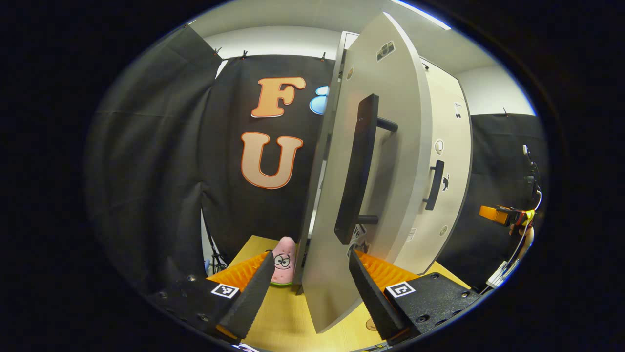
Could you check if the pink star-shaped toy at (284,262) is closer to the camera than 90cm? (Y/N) Y
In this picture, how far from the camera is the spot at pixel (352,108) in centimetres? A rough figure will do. 23cm
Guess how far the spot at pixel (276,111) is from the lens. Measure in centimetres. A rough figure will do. 75cm
